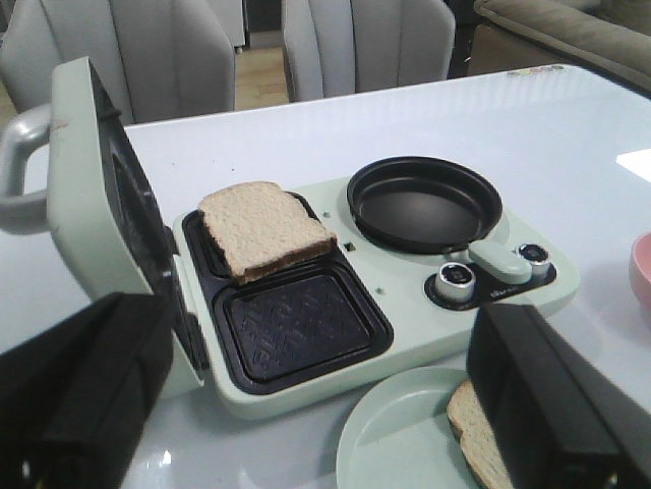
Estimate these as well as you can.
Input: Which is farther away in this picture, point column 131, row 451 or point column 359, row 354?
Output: Point column 359, row 354.
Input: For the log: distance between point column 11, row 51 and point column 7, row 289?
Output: 0.724 m.
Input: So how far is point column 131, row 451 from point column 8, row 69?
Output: 1.172 m.
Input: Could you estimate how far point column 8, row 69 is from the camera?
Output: 1.023 m.
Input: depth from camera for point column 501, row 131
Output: 0.824 m.
